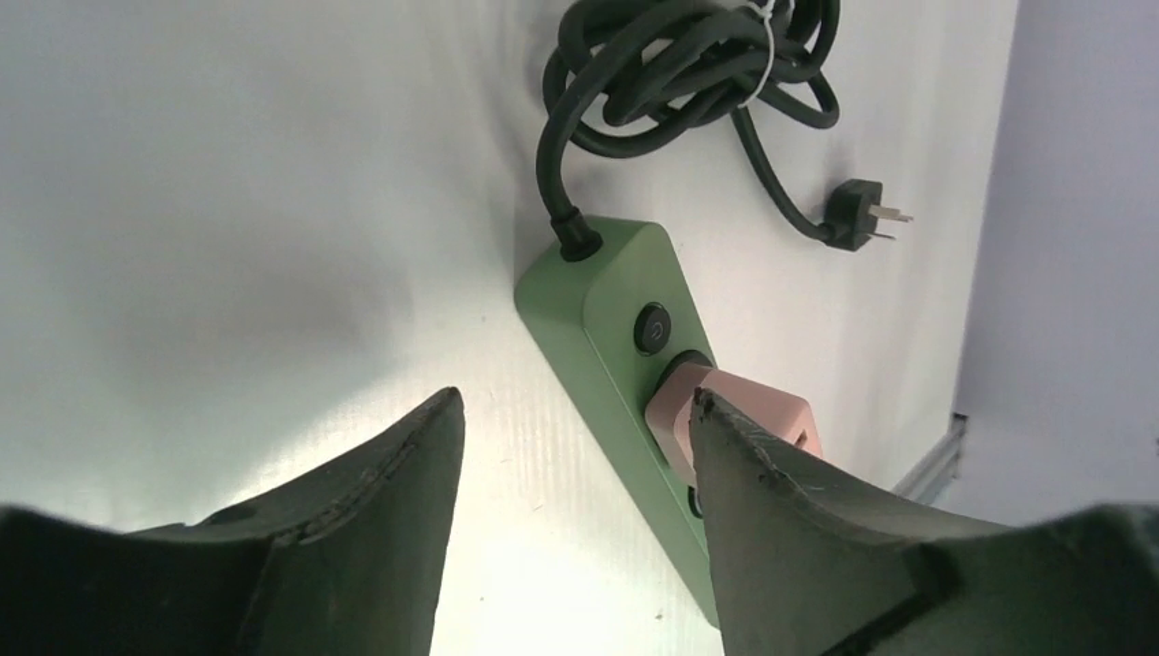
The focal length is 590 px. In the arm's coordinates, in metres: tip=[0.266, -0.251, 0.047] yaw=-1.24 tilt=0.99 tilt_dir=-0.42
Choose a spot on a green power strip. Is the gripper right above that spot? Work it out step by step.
Green power strip: pixel (581, 299)
Where the gripper would land: (480, 368)
Error right in the image ≈ 0.015 m
Error up in the image ≈ 0.022 m
Image right, in the arm's axes = (cos(yaw), sin(yaw)) = (cos(-1.24), sin(-1.24)) = (0.325, -0.946)
Image up, in the arm's axes = (-sin(yaw), cos(yaw)) = (0.946, 0.325)
Move = error right × image right + error up × image up = 0.015 × (0.325, -0.946) + 0.022 × (0.946, 0.325) = (0.026, -0.007) m
New position = tip + move = (0.266, -0.251) + (0.026, -0.007) = (0.292, -0.258) m
Length of the move = √(0.026² + (-0.007)²) = 0.027 m
Lined up (within 0.02 m)? 0.027 ≥ 0.02, so no
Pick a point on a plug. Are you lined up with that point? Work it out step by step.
Plug: pixel (854, 211)
Where the gripper would land: (480, 368)
Error right in the image ≈ 0.230 m
Error up in the image ≈ 0.042 m
Image right, in the arm's axes = (cos(yaw), sin(yaw)) = (cos(-1.24), sin(-1.24)) = (0.325, -0.946)
Image up, in the arm's axes = (-sin(yaw), cos(yaw)) = (0.946, 0.325)
Move = error right × image right + error up × image up = 0.230 × (0.325, -0.946) + 0.042 × (0.946, 0.325) = (0.114, -0.204) m
New position = tip + move = (0.266, -0.251) + (0.114, -0.204) = (0.380, -0.455) m
Length of the move = √(0.114² + (-0.204)²) = 0.234 m
Lined up (within 0.02 m)? 0.234 ≥ 0.02, so no
